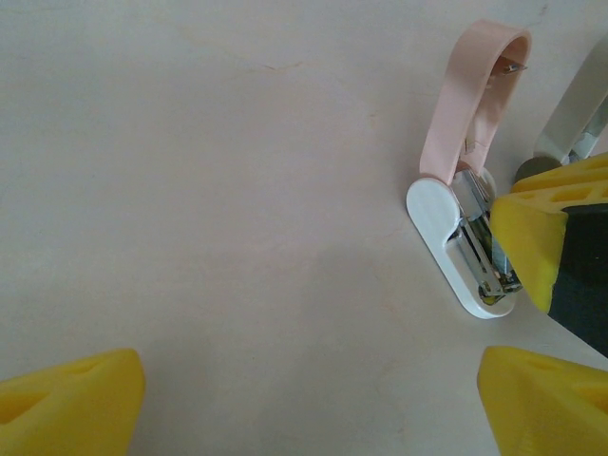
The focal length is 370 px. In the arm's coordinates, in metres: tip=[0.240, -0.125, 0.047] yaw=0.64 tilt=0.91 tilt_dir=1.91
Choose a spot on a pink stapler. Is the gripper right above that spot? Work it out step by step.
Pink stapler: at (450, 199)
Going straight down, the gripper lands at: (274, 371)
Gap right in the picture ≈ 0.061 m
Gap up in the picture ≈ 0.060 m
Picture right, in the arm's axes = (cos(yaw), sin(yaw)) = (cos(0.64), sin(0.64)) = (0.802, 0.597)
Picture up, in the arm's axes = (-sin(yaw), cos(yaw)) = (-0.597, 0.802)
Move = gap right · picture right + gap up · picture up = 0.061 · (0.802, 0.597) + 0.060 · (-0.597, 0.802) = (0.013, 0.085) m
Target = tip + move = (0.240, -0.125) + (0.013, 0.085) = (0.253, -0.040) m
Distance to move = √(0.013² + 0.085²) = 0.086 m
Lined up (within 0.02 m)? 0.086 ≥ 0.02, so no
